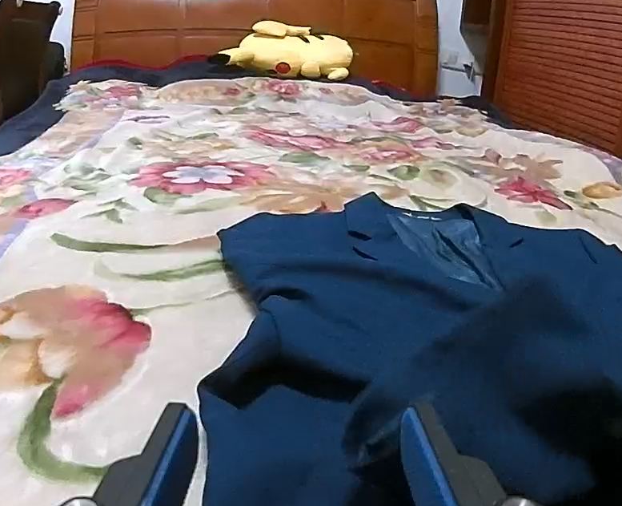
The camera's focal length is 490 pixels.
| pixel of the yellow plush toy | column 292, row 48 |
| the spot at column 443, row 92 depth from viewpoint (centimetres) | 214.0 |
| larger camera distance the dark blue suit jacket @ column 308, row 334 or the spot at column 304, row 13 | spot at column 304, row 13 |
